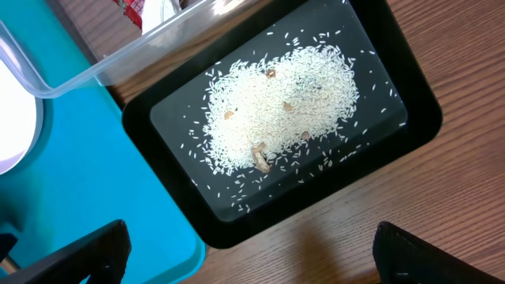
**Operator question: is the black tray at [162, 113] on the right of the gripper?
(1) No
(2) Yes**
1

**Along the viewing direction, how far away is the black tray?
(1) 61.2 cm
(2) 29.5 cm
(3) 126.6 cm
(4) 14.3 cm**
2

